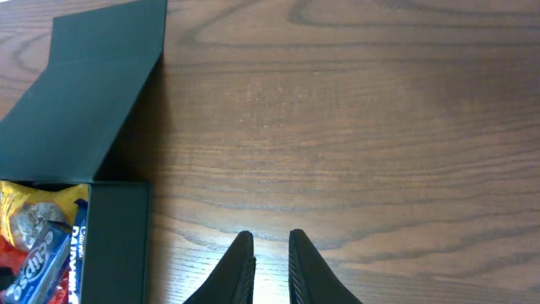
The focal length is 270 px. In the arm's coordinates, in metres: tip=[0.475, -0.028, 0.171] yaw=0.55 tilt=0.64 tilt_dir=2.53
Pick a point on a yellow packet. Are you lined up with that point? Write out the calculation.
Yellow packet: at (32, 206)
Where the gripper would land if it went straight down: (320, 213)
Error right in the image ≈ -0.306 m
Error up in the image ≈ 0.002 m
Image right, in the arm's axes = (cos(yaw), sin(yaw)) = (cos(0.55), sin(0.55)) = (0.853, 0.523)
Image up, in the arm's axes = (-sin(yaw), cos(yaw)) = (-0.523, 0.853)
Move = error right × image right + error up × image up = -0.306 × (0.853, 0.523) + 0.002 × (-0.523, 0.853) = (-0.262, -0.158) m
New position = tip + move = (0.475, -0.028) + (-0.262, -0.158) = (0.213, -0.186) m
Distance to move = √((-0.262)² + (-0.158)²) = 0.306 m
Lined up (within 0.02 m)? 0.306 ≥ 0.02, so no
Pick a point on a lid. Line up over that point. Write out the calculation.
Lid: at (61, 126)
Where the gripper would land if it went straight down: (320, 213)
Error right in the image ≈ -0.281 m
Error up in the image ≈ 0.091 m
Image right, in the arm's axes = (cos(yaw), sin(yaw)) = (cos(0.55), sin(0.55)) = (0.853, 0.523)
Image up, in the arm's axes = (-sin(yaw), cos(yaw)) = (-0.523, 0.853)
Move = error right × image right + error up × image up = -0.281 × (0.853, 0.523) + 0.091 × (-0.523, 0.853) = (-0.287, -0.069) m
New position = tip + move = (0.475, -0.028) + (-0.287, -0.069) = (0.188, -0.097) m
Distance to move = √((-0.287)² + (-0.069)²) = 0.295 m
Lined up before the move (within 0.02 m)? 0.295 ≥ 0.02, so no
